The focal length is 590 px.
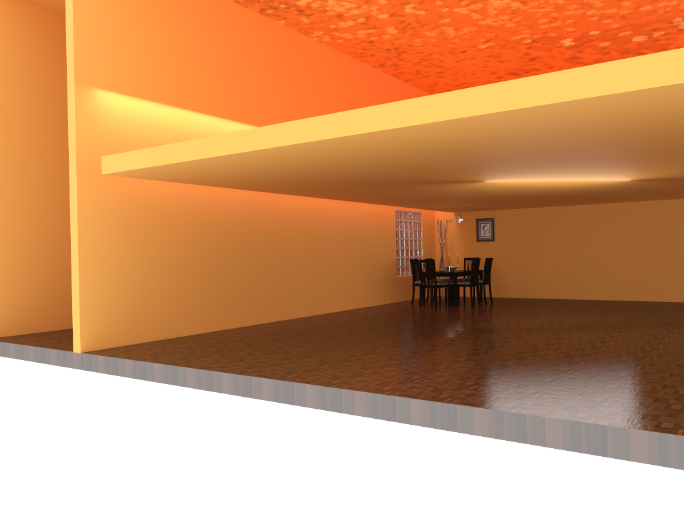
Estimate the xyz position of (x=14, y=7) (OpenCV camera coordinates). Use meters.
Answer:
(-4.05, -3.09, 7.33)

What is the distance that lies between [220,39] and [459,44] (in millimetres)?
3956

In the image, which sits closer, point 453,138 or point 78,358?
point 453,138

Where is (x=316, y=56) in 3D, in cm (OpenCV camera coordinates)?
(-39, -306, 907)

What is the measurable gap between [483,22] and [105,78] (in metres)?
5.29

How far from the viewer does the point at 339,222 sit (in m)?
9.52

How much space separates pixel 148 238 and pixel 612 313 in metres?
6.30

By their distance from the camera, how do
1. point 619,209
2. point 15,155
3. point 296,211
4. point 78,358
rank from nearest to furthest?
point 78,358 → point 15,155 → point 296,211 → point 619,209

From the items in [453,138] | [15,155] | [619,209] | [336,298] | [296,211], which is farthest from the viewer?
[619,209]

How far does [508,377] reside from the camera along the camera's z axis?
170 inches

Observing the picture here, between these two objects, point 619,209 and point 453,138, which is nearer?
point 453,138

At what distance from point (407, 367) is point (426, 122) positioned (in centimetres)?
205

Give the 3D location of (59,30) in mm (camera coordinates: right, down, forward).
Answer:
(-3724, -2977, 7799)

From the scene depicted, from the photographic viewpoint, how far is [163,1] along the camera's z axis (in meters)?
6.71

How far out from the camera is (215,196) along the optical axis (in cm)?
732

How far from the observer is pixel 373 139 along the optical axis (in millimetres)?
4149

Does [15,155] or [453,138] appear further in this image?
[15,155]

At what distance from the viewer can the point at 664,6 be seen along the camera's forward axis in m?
8.05

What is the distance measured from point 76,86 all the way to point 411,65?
6157mm

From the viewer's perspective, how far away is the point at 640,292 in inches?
402

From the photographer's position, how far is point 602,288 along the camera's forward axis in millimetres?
10540

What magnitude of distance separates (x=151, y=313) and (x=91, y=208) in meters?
1.32

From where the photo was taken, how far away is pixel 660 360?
4.82 meters
